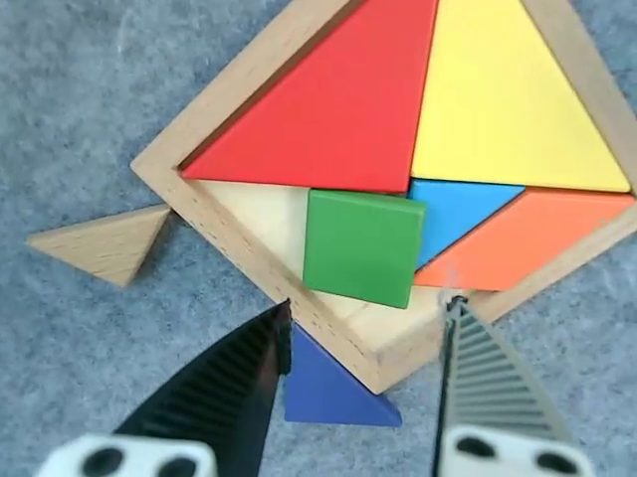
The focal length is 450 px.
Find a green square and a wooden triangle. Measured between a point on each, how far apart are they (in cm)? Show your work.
Green square: at (363, 247), depth ≈ 14.0 cm
Wooden triangle: at (110, 243), depth ≈ 14.3 cm
Difference in the image plane ≈ 8.0 cm
Depth difference = 14.3 − 14.0 = 0.3 cm
Straight-line distance = √(difference in the image plane² + depth difference²) = √(8.0² + 0.3²) = 8.0 cm
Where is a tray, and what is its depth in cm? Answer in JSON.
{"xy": [214, 222], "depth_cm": 14.0}
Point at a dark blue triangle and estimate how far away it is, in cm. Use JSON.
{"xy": [333, 382], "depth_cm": 16.8}
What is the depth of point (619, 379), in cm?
17.9
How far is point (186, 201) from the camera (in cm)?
13.7
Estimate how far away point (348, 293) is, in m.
0.147
